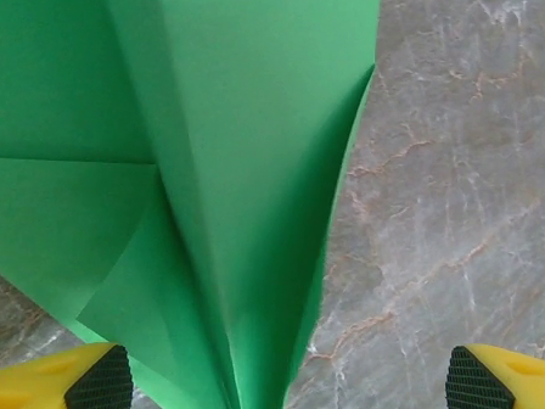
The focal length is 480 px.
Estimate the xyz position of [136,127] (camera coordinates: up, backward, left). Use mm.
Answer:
(17, -108, 31)

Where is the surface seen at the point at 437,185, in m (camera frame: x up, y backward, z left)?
(0.007, -0.179, -0.062)

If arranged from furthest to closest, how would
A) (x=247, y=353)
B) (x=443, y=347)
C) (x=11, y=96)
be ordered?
1. (x=443, y=347)
2. (x=247, y=353)
3. (x=11, y=96)

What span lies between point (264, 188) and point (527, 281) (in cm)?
18.0

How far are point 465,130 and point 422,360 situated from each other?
9.2 cm

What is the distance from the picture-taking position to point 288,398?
0.152 metres

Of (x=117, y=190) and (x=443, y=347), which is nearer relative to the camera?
(x=117, y=190)

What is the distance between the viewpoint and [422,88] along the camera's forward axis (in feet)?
0.543

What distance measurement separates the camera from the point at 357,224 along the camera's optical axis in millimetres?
157

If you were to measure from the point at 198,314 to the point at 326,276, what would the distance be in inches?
1.89

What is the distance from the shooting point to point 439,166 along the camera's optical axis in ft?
0.583

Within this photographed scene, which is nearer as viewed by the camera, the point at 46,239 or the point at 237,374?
the point at 46,239

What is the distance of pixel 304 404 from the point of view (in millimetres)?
156

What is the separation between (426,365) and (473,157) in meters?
0.086

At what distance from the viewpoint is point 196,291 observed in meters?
0.120

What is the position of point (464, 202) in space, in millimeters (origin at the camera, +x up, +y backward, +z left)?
(1, -190, -77)

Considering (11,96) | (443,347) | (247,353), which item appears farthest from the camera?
(443,347)

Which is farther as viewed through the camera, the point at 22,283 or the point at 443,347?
the point at 443,347

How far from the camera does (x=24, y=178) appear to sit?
0.096m

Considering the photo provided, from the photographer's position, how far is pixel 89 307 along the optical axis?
10.7 centimetres

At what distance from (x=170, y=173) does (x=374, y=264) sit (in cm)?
8.6

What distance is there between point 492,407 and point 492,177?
14.3 cm

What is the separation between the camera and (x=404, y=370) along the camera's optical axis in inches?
7.28
